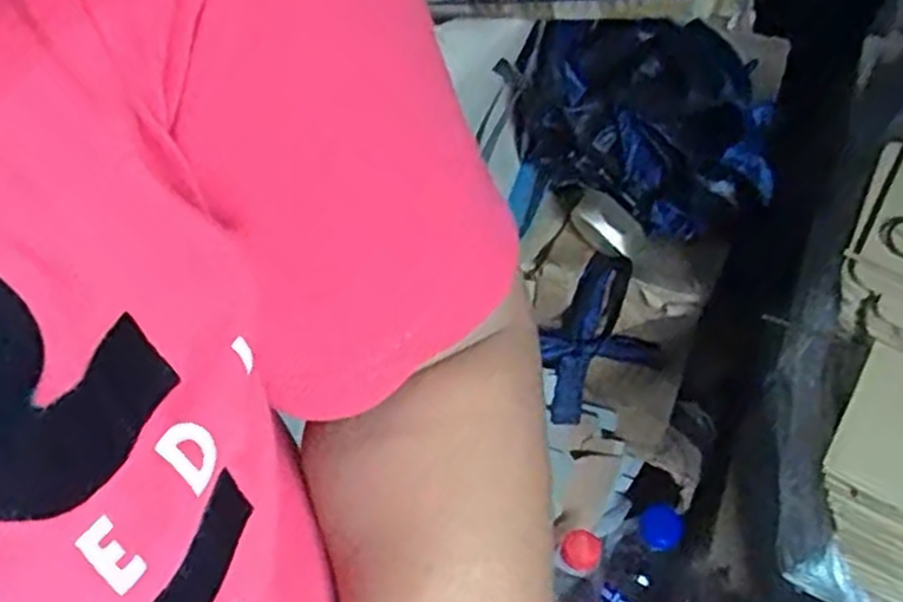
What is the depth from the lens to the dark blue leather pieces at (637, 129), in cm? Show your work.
Edge pixels: (512, 124), (773, 124)
Actual span parallel to the image plane ≈ 16.6 cm
Span in pixels = 773 - 512 = 261 px
Focal length ≈ 830 px
Distance from the camera = focal length · actual span / span in pixels = 830 · 16.6 / 261 = 52.8 cm
